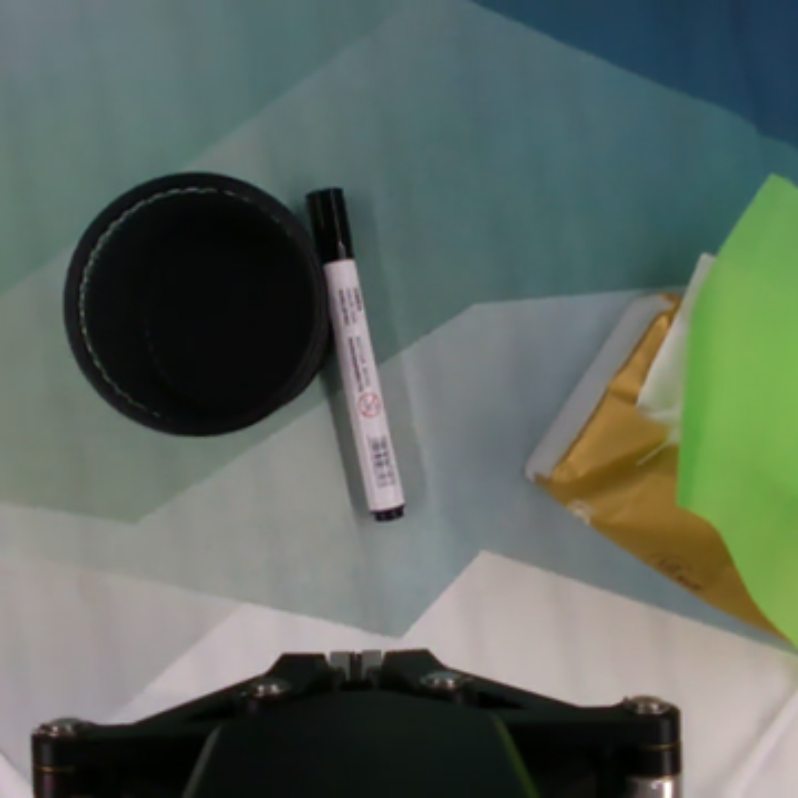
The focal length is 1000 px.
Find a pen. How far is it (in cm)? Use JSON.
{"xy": [322, 200], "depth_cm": 42.0}
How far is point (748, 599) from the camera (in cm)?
39.7
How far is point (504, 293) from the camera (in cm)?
43.5
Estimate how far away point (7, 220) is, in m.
0.43
